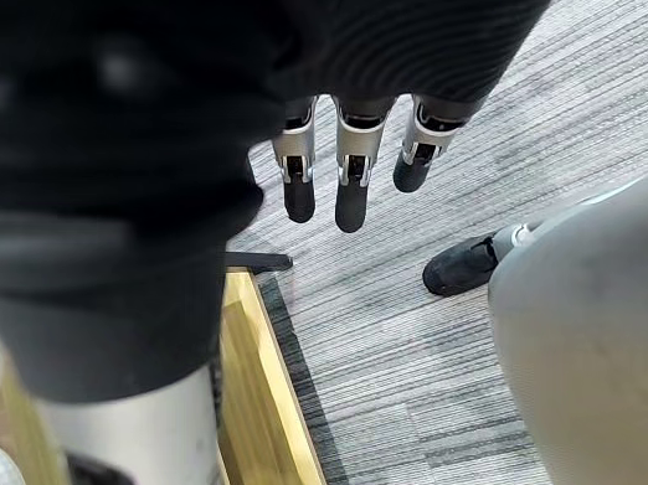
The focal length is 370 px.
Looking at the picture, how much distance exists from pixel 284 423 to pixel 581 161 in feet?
1.732

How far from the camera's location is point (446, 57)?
7.8 centimetres

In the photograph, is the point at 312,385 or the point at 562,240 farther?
the point at 312,385

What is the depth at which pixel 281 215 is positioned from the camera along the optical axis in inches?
25.72

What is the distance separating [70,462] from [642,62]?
0.639 m

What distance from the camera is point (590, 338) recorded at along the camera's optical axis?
10.6 cm

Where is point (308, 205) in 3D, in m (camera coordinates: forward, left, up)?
(0.185, 0.008, 0.018)

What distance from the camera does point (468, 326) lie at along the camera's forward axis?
52.8 cm

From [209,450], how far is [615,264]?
11.3 cm

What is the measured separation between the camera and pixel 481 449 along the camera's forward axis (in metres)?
0.519

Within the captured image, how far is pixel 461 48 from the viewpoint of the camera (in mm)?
75

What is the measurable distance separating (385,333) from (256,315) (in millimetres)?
198

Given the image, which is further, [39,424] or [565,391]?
[39,424]

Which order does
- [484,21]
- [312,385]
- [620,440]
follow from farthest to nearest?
[312,385] → [620,440] → [484,21]

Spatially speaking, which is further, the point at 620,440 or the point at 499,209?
the point at 499,209

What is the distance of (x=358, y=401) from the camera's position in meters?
0.591

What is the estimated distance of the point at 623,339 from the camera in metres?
0.098

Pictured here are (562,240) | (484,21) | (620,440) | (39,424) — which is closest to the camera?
(484,21)

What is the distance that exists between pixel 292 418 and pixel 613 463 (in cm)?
49.0

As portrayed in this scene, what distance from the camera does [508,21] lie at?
0.070 m

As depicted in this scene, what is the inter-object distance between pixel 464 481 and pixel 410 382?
0.148m

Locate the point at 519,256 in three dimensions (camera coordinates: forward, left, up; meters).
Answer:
(0.151, -0.079, -0.006)

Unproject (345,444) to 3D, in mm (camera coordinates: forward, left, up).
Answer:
(598, -34, -322)
